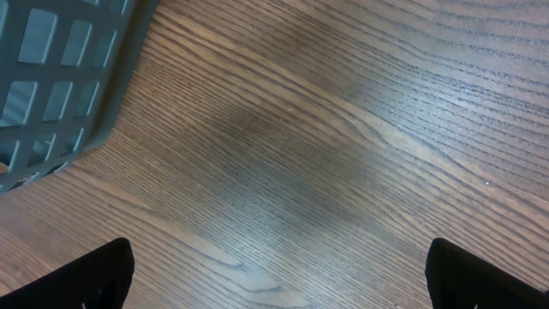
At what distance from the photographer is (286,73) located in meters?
0.205

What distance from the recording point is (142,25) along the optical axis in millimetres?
213

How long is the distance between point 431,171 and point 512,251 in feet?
0.265

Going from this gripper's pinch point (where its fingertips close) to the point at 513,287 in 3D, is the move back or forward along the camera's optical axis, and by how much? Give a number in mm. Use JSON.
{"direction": "back", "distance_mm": 31}

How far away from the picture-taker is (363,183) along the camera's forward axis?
20.8cm

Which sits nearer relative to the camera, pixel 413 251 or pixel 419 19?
pixel 419 19

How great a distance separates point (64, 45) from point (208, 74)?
0.094 m

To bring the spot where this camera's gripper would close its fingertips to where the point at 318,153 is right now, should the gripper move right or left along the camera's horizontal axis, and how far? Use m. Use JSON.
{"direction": "right", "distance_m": 0.033}

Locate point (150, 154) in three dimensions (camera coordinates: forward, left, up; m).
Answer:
(0.242, 0.110, 0.001)

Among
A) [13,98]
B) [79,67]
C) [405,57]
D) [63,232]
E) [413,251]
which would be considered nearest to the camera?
[79,67]

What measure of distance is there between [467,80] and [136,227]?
294mm

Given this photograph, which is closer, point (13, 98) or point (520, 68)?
point (520, 68)

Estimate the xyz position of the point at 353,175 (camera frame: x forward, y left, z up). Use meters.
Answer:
(0.209, -0.058, -0.015)

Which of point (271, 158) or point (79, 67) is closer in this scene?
point (79, 67)

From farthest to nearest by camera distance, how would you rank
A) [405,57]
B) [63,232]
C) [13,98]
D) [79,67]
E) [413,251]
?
[63,232] → [13,98] → [413,251] → [405,57] → [79,67]

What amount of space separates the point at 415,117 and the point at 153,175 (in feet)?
0.710

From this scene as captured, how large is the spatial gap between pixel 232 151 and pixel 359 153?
9.9cm

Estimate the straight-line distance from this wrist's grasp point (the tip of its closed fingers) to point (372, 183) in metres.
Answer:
0.134

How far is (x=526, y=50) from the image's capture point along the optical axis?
0.566ft

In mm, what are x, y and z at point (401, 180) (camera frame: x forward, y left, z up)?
(202, -91, -18)

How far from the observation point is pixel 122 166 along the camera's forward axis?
251 mm

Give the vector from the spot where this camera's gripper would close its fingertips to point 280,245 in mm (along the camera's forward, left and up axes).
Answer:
(137, -4, -42)

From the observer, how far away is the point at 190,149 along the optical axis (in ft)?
0.764

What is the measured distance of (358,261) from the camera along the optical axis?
221 millimetres

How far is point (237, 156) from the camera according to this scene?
8.88 inches

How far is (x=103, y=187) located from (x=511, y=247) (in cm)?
33.8

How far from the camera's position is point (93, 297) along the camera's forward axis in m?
0.078
